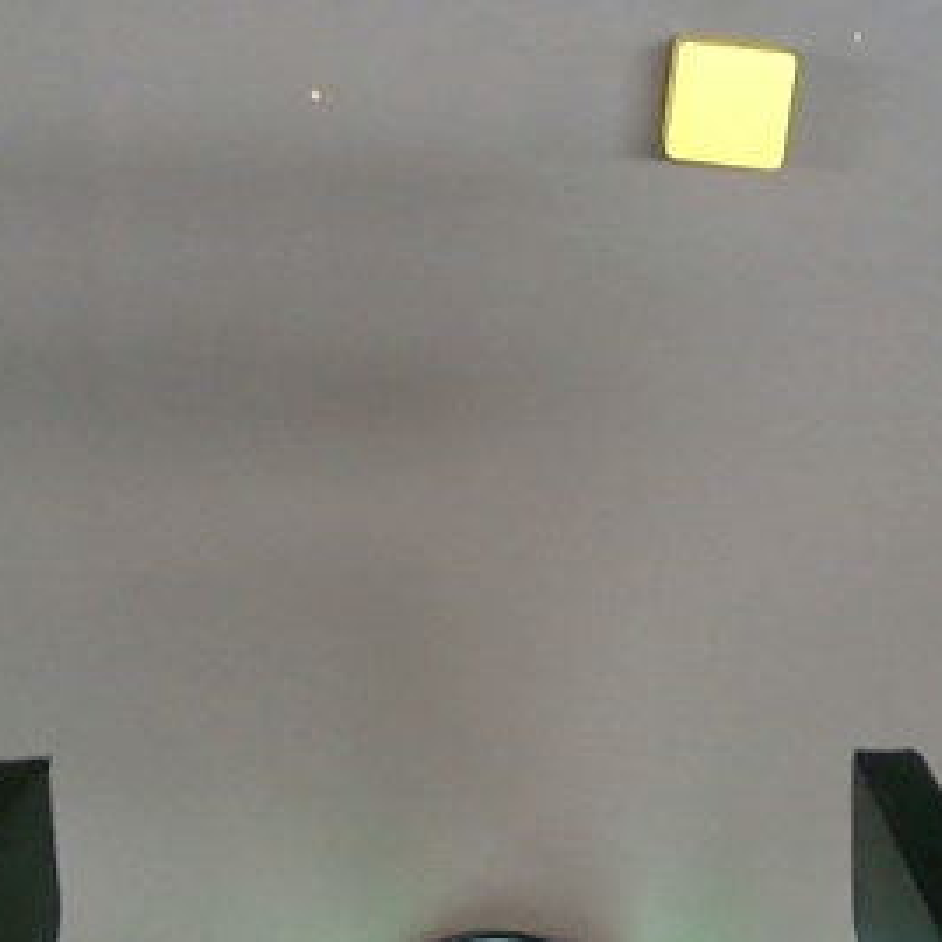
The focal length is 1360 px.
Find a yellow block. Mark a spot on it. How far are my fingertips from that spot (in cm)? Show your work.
Where the fingertips would meet: pixel (454, 779), depth ≈ 16.4 cm
Yellow block: pixel (726, 120), depth ≈ 57.5 cm
Forward = object depth − fingertip depth = 57.5 − 16.4 = 41.1 cm
Right of the fingertips ≈ 8.8 cm
Down from the fingertips ≈ -13.0 cm
Distance = √(forward² + right² + down²) = √(41.1² + 8.8² + (-13.0)²) = 44.0 cm
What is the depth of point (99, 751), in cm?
72.1
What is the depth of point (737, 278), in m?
0.639
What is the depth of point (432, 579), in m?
0.686
